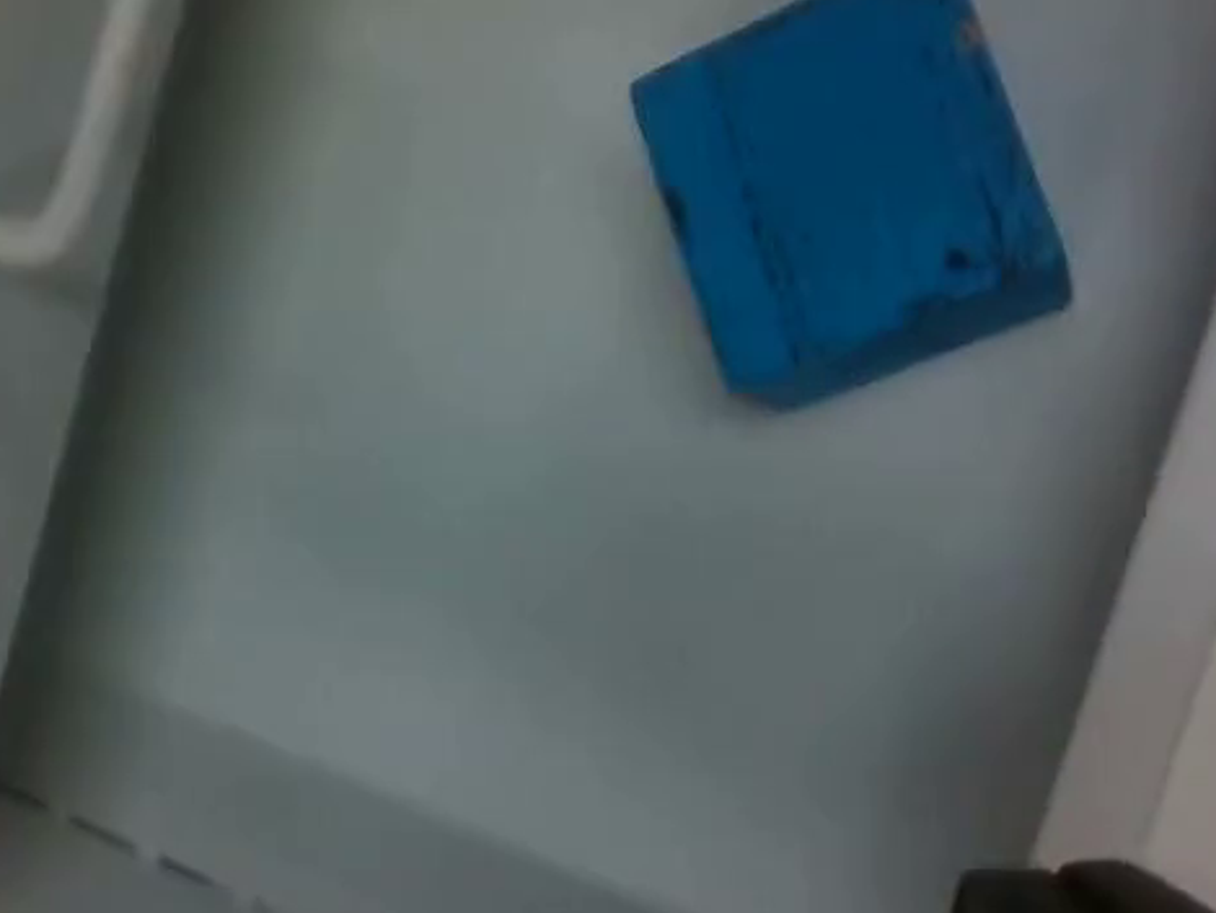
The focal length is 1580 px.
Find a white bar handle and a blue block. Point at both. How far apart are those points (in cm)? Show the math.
White bar handle: pixel (27, 244), depth ≈ 21.6 cm
Blue block: pixel (862, 221), depth ≈ 22.7 cm
Difference in the image plane ≈ 11.6 cm
Depth difference = 22.7 - 21.6 = 1.1 cm
Straight-line distance = sqrt(difference in the image plane^2 + depth difference^2) = sqrt(11.6^2 + 1.1^2) = 11.7 cm
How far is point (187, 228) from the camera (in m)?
0.348
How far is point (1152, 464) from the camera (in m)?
0.261
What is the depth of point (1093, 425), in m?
0.266
